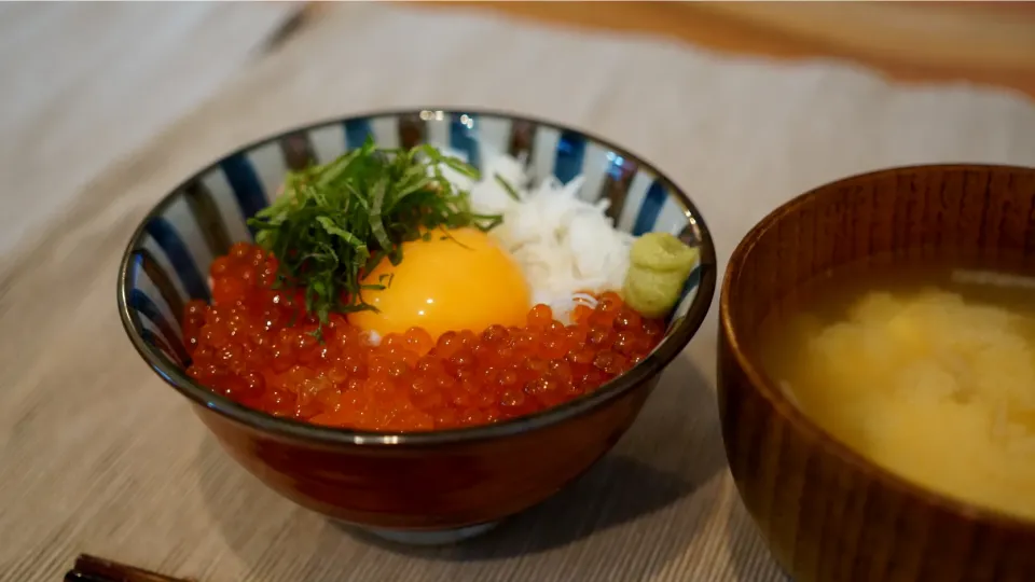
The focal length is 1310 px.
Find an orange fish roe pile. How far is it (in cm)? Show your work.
Location: (400, 366)
Opposite edges: (190, 347), (639, 360)
Span in pixels = sqrt((639 - 190)^2 + (360 - 347)^2) = 449 px
Real span: about 9.2 cm
Distance from the camera = focal length * real span / span in pixels = 1310 * 9.2 / 449 = 26.8 cm
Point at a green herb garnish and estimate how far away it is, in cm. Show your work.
Location: (360, 219)
Opposite edges: (278, 258), (472, 167)
Span in pixels = sqrt((472 - 278)^2 + (258 - 167)^2) = 214 px
Real span: about 4.8 cm
Distance from the camera = focal length * real span / span in pixels = 1310 * 4.8 / 214 = 29.4 cm
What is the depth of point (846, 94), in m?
0.42
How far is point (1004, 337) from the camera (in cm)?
25.1
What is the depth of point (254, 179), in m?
0.32
